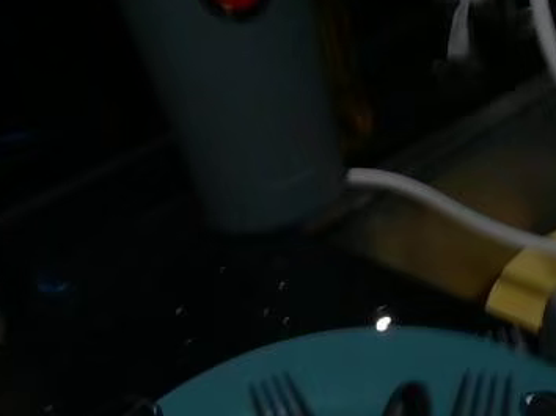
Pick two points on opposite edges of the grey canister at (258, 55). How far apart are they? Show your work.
Physical size ≈ 10.7 cm
Edges: (153, 78), (320, 42)
Size in the image = √((320 - 153)² + (78 - 42)²) = 171 px
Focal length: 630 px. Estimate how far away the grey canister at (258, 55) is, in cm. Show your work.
Depth = focal length × physical size / size in the image = 630 × 10.7 / 171 = 39.4 cm
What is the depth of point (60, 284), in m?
0.451
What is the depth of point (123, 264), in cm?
45.2
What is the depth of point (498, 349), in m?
0.248
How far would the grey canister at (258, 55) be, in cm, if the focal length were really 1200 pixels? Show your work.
Depth = focal length × physical size / size in the image = 1200 × 10.7 / 171 = 75.1 cm
